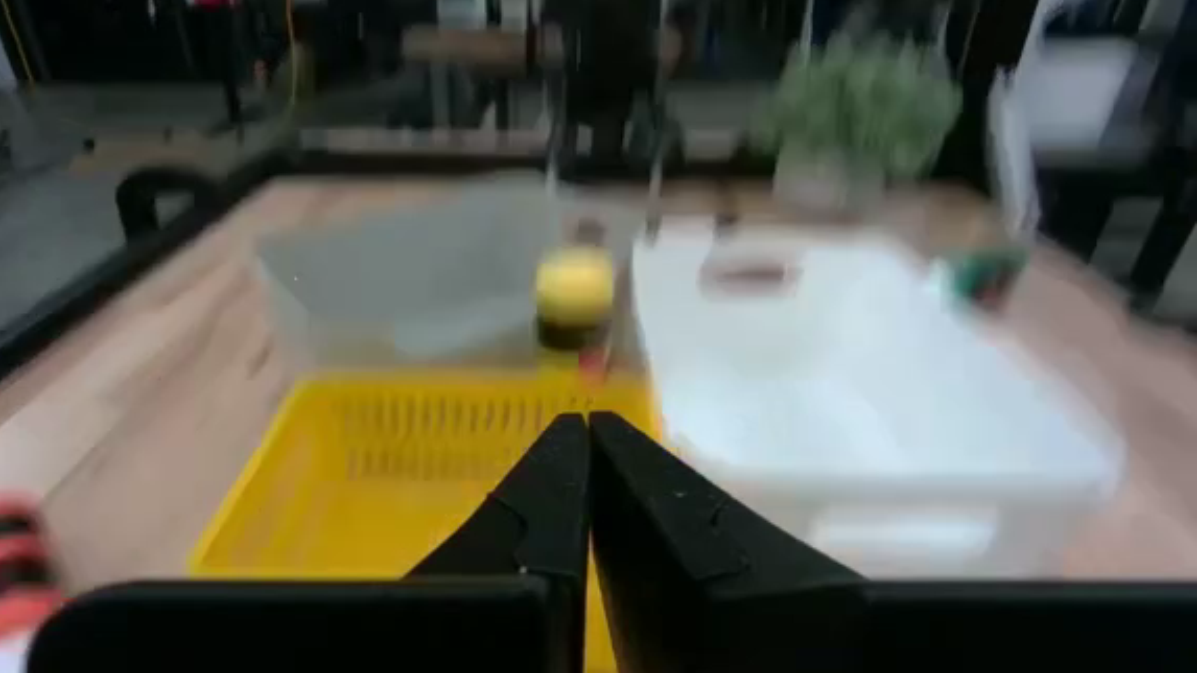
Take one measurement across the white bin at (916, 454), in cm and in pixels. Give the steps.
Actual size ~ 21.9 cm
Edges: (644, 239), (1053, 554)
Apparent size = sqrt((1053 - 644)**2 + (554 - 239)**2) = 516 px
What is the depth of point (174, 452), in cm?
34.1
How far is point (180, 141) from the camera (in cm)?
422.8
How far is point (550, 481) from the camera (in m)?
0.078
